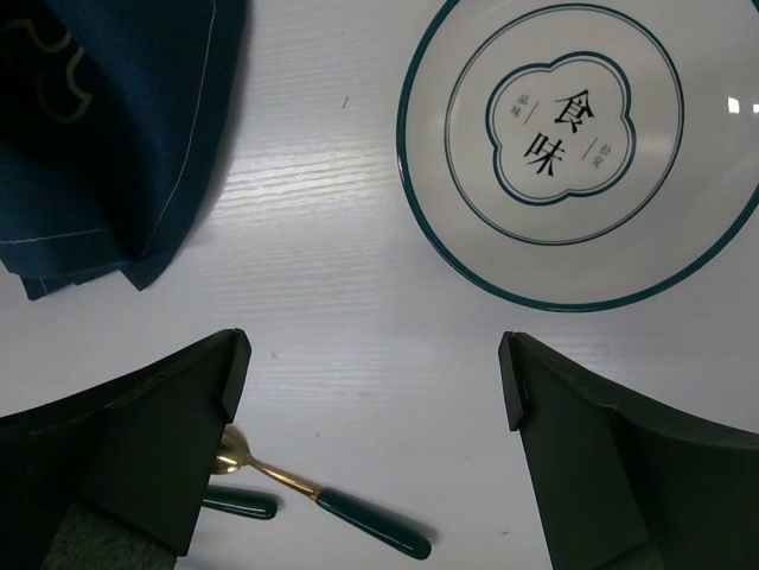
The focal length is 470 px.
[request] Would moving the gripper 30 centimeters in its pointing direction leave it still before the white plate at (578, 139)?
[reply] No
[request] In which lateral direction, left or right, does the white plate sit relative to the gripper?
[reply] Right
